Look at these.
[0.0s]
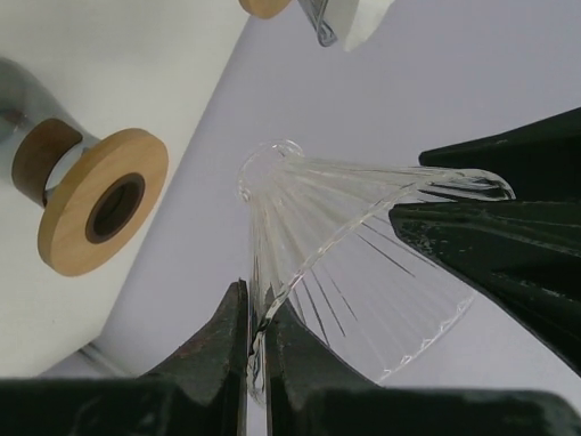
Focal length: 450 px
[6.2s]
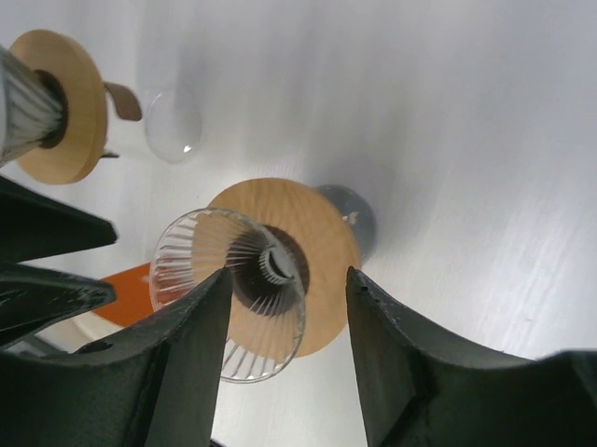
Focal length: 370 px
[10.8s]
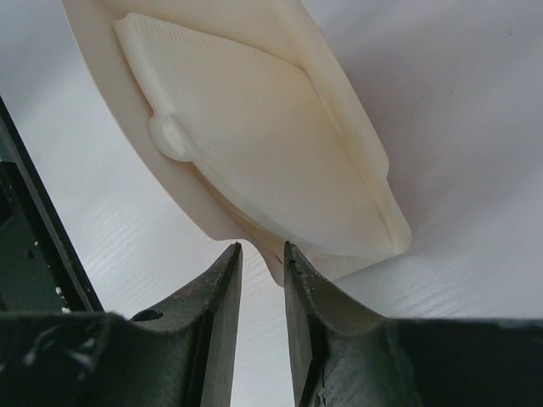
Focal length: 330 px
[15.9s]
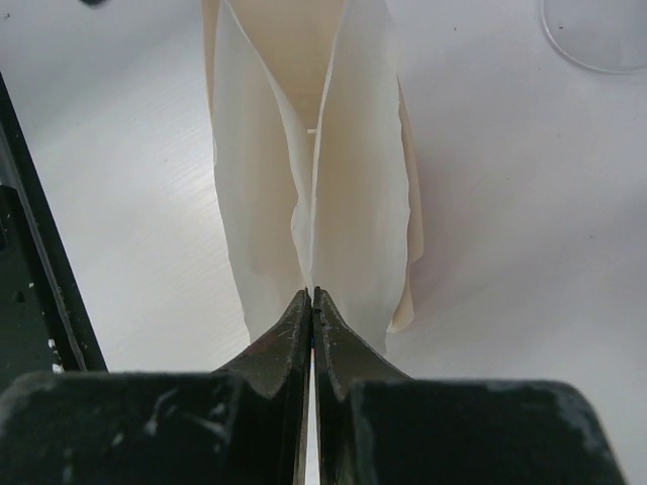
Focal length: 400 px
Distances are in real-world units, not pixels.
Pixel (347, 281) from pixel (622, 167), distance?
18.3 centimetres.
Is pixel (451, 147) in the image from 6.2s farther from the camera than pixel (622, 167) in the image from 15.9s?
Yes.
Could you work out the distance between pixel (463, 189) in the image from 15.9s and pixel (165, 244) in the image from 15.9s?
19.2 centimetres.
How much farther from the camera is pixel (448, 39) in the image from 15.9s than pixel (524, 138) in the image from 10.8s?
7.9 centimetres.
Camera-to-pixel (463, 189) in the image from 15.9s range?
23.1 centimetres.
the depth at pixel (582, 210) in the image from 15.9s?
21.8 centimetres.
